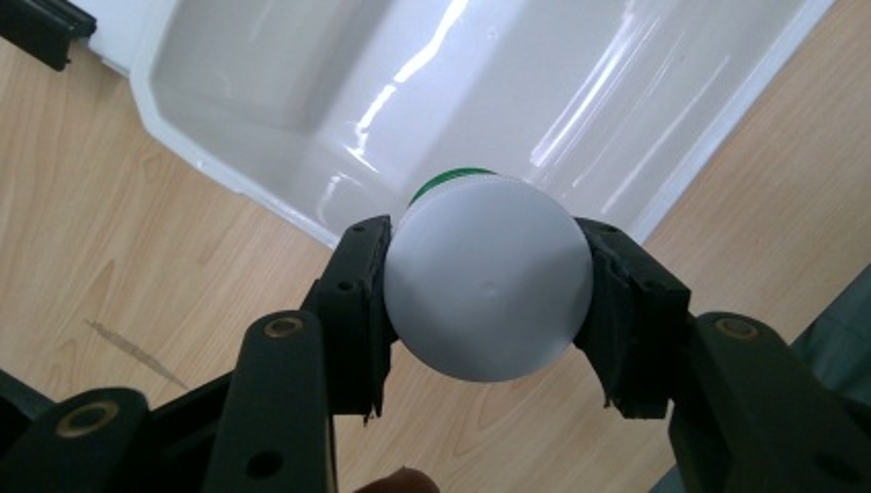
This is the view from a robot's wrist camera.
Edge to edge, how wide is the small round container (centimeters)? No need to be exact.
Around 4 centimeters
Tell me the distance from the camera to the small round container. In centimeters, please. No need to be exact.
Around 9 centimeters
